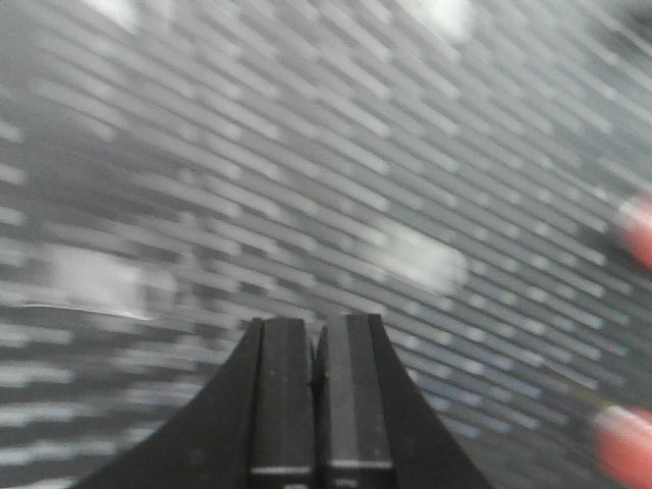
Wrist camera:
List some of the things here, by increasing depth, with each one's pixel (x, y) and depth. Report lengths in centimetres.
corrugated gray metal sheet: [173, 174]; 18.9 cm
red round object: [638, 229]; 28.4 cm

